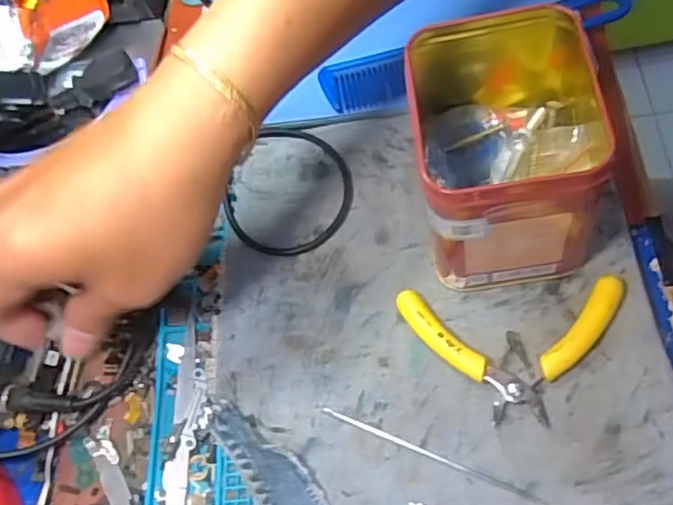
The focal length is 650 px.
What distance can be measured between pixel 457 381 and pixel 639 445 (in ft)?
0.27

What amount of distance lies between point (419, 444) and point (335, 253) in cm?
11.2

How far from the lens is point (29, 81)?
405 mm

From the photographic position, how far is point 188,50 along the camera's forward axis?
0.846 ft

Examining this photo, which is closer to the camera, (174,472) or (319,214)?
(174,472)

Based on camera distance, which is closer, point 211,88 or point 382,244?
point 211,88

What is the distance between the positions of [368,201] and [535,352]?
12.3 cm

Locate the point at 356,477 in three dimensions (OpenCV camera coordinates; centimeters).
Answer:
(0.9, 10.4, 30.0)

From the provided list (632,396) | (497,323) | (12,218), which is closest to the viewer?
(12,218)

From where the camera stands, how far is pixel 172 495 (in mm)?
310

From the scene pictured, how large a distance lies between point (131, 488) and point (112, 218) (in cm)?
14.7

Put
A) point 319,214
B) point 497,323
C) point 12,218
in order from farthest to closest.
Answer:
1. point 319,214
2. point 497,323
3. point 12,218

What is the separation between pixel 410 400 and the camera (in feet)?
1.03

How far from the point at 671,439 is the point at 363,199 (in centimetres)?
19.3

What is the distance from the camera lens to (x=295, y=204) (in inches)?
14.79

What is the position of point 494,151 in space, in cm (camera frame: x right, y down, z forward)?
(7.9, -5.0, 32.0)

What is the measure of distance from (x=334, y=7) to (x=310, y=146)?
5.03 inches

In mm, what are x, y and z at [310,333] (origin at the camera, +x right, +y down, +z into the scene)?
(-13, 42, 339)

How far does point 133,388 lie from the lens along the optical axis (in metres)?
0.34

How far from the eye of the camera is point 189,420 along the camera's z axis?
0.32 m

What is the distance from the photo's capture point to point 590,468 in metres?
0.28

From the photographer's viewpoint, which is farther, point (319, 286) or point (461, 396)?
point (319, 286)

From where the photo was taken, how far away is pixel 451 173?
0.32 metres
